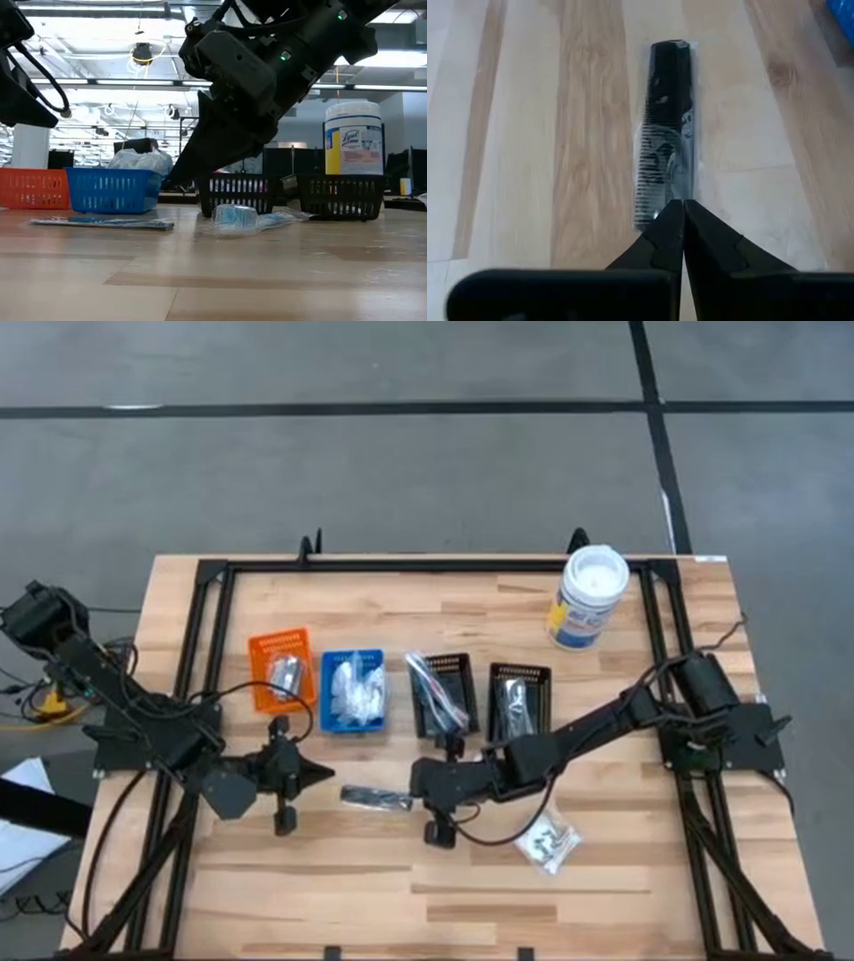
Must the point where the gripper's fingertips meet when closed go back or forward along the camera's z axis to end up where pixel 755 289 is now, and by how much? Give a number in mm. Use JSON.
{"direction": "back", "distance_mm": 62}

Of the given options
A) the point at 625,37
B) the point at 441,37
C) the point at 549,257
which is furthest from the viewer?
the point at 441,37

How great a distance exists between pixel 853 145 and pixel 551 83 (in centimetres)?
18.2

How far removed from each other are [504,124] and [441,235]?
0.070 metres

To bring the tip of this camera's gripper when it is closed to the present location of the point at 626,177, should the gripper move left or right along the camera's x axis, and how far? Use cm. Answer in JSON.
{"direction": "left", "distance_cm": 2.4}

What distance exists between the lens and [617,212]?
151 mm

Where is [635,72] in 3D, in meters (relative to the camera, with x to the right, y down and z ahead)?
(-0.003, -0.056, 0.187)

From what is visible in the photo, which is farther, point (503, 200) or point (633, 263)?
point (503, 200)

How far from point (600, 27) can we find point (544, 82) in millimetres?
58

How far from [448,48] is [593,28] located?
0.108m

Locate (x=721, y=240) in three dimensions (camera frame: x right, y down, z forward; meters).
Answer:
(0.020, 0.020, 0.071)

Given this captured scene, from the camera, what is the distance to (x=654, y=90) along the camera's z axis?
0.177 meters

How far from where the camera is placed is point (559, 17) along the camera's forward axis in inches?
8.55

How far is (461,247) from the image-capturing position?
15.4 cm

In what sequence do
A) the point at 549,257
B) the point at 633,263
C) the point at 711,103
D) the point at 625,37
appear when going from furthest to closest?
the point at 625,37
the point at 711,103
the point at 549,257
the point at 633,263

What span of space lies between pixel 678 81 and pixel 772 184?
0.081m

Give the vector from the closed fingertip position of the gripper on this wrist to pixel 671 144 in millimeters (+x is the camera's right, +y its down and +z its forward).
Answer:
(1, -28, 52)

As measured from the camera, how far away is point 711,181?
151 millimetres

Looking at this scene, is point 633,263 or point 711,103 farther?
point 711,103

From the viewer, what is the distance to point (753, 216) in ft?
0.463

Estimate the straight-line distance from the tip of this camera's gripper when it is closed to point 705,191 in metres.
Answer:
0.045

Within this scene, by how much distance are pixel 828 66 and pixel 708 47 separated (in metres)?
0.075

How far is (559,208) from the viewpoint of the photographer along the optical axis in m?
0.156

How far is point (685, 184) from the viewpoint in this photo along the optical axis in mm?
151

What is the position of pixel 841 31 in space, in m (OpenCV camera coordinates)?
(0.131, -0.084, 0.180)

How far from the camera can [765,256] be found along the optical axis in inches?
2.47

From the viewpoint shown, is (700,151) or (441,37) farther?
(441,37)
